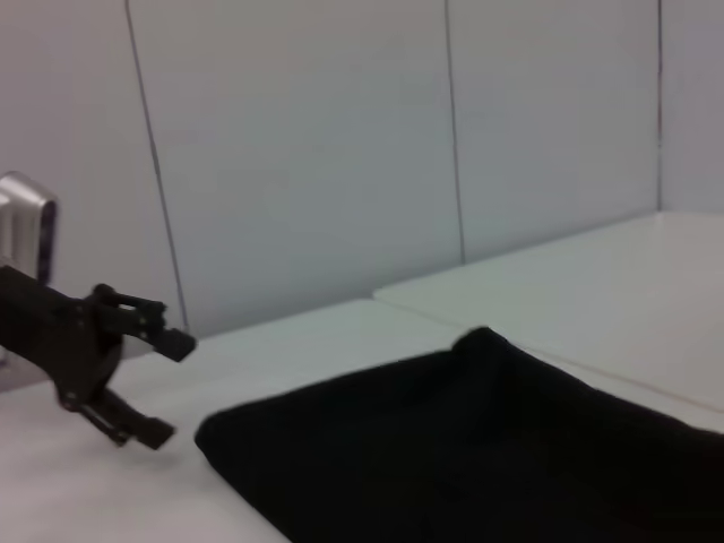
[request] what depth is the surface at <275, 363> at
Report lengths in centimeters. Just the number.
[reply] 67.4
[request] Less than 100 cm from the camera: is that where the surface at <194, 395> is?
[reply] yep
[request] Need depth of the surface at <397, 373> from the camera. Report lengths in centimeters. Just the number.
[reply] 54.7
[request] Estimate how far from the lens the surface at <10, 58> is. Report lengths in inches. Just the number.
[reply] 27.6
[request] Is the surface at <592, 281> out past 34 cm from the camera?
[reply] yep
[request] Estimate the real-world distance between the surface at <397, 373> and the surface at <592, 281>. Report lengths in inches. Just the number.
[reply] 14.8
